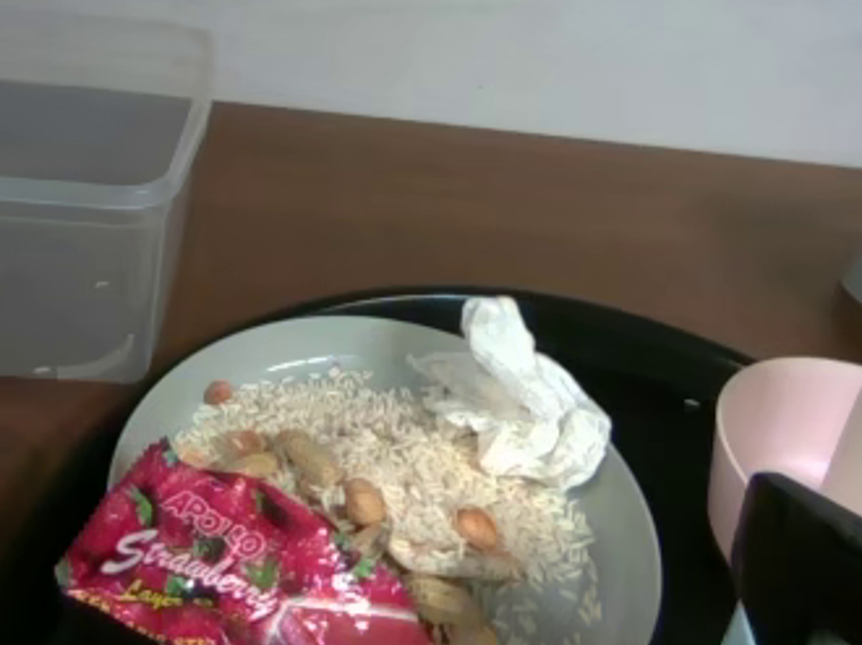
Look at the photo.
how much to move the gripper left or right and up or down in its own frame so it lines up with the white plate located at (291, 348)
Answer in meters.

left 0.017 meters; down 0.133 meters

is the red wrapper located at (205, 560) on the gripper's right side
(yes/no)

no

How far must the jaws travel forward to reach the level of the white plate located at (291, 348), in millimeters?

228 millimeters

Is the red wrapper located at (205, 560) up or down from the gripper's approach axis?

down

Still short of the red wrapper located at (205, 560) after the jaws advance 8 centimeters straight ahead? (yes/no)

yes

